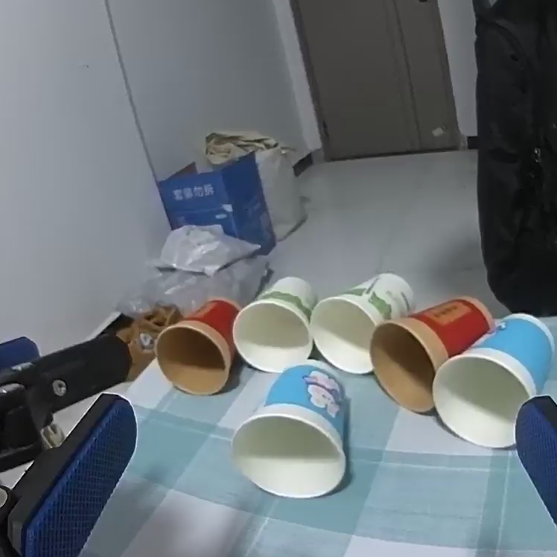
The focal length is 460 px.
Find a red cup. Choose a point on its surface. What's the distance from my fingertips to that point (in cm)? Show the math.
Where the fingertips would meet: pixel (332, 391), depth ≈ 12.9 cm
Red cup: pixel (396, 351), depth ≈ 36.1 cm
Forward = object depth - fingertip depth = 36.1 - 12.9 = 23.2 cm
Right of the fingertips ≈ 5.3 cm
Down from the fingertips ≈ 3.3 cm
Distance = sqrt(forward^2 + right^2 + down^2) = sqrt(23.2^2 + 5.3^2 + 3.3^2) = 24.0 cm
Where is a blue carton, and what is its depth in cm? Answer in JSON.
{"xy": [226, 196], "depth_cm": 149.4}
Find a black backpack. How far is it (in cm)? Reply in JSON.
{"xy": [537, 187], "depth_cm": 52.6}
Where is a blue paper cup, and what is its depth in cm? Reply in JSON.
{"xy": [288, 449], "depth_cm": 28.9}
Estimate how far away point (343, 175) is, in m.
2.54
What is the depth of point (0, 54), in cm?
91.6
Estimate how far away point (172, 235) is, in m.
1.52
